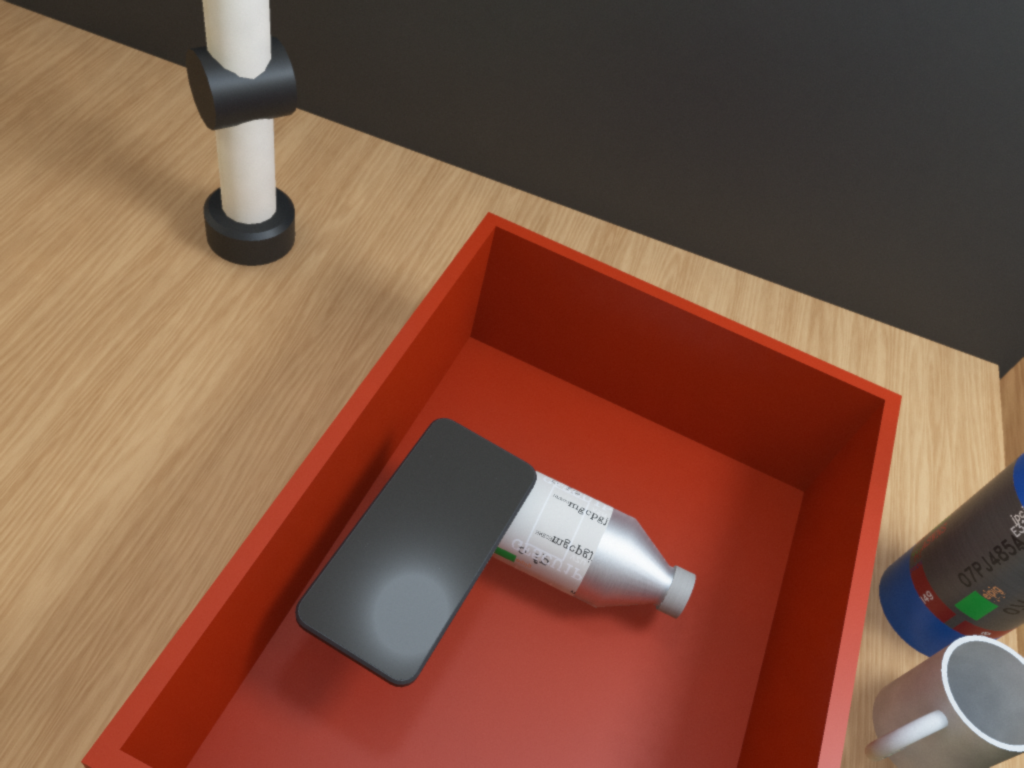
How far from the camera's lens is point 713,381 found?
61.0 centimetres

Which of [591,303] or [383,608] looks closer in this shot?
[383,608]

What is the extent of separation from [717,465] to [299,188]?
42.1 cm

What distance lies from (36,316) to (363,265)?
0.791 feet

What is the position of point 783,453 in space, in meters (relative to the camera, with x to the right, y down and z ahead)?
(0.197, 0.050, 0.632)

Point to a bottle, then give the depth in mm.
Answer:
(591,551), 521 mm

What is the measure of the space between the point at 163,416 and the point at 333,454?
0.631 feet

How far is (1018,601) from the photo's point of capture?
51.7 cm

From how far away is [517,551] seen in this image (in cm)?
53.1

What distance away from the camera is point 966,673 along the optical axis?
1.783ft

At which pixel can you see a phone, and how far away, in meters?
(416, 552), 0.489 meters

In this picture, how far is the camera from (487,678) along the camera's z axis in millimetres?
520

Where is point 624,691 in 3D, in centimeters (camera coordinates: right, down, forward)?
(6.9, 18.8, 53.1)

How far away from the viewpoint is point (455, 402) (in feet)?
2.101

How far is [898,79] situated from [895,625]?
1.271 feet

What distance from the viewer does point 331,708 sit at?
1.618ft

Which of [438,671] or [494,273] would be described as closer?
[438,671]

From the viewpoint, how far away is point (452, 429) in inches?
21.22
